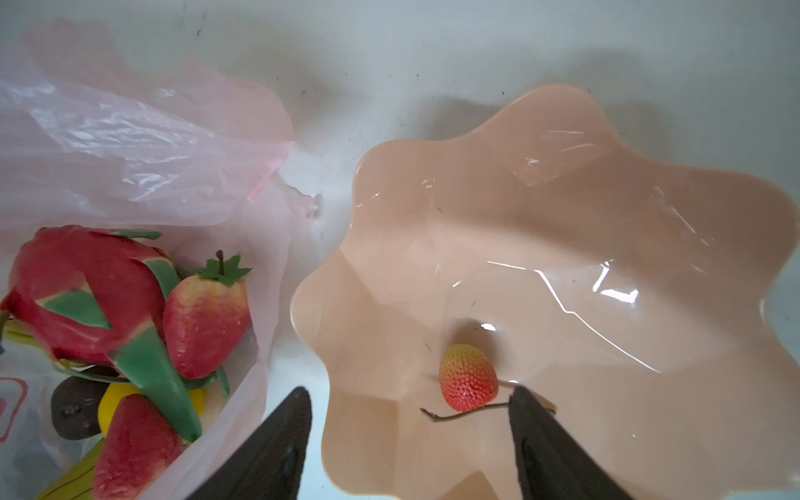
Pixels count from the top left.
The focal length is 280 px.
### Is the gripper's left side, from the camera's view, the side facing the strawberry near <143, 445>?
Yes.

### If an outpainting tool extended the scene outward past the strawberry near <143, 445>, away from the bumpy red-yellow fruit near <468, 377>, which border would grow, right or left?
Left.

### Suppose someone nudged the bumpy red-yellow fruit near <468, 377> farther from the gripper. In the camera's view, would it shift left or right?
Right.

